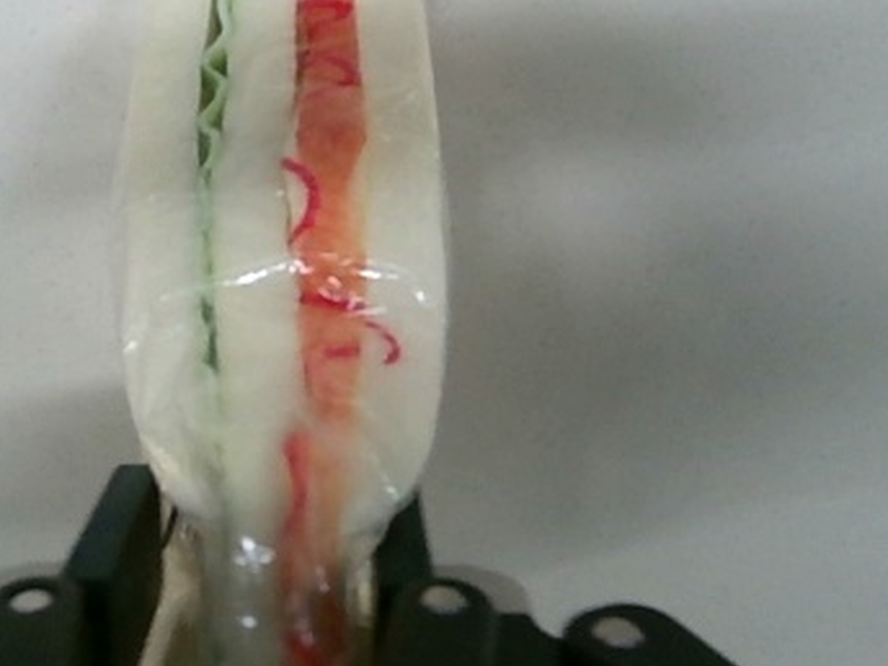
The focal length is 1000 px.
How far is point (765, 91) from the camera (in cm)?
20.3
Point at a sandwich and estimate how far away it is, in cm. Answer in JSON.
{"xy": [285, 262], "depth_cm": 14.0}
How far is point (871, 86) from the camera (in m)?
0.202
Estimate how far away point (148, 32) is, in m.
0.171
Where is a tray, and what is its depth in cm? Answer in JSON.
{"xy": [798, 81], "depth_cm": 20.2}
